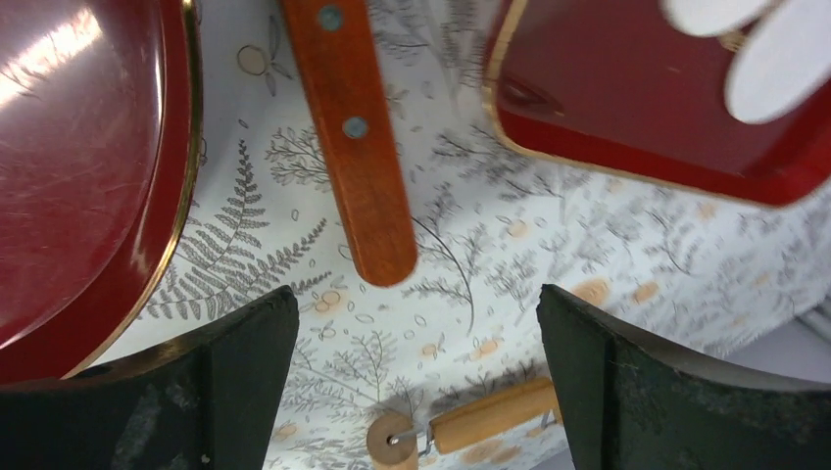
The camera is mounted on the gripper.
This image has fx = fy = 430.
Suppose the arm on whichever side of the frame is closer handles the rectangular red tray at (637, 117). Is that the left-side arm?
no
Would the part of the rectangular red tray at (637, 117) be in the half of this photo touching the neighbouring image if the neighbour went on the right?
yes
